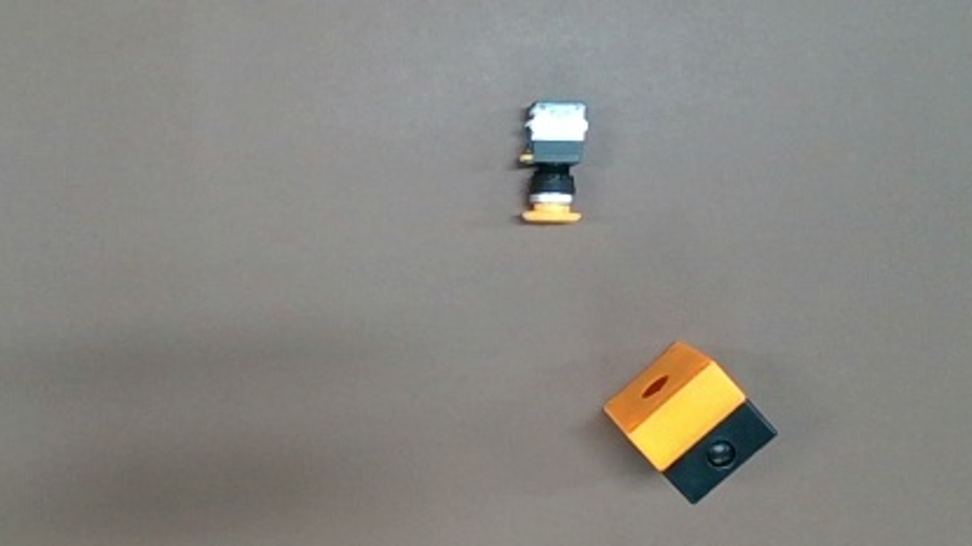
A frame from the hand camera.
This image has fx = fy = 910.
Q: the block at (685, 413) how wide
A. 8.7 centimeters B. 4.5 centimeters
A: A.
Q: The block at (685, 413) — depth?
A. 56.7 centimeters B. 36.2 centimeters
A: A.
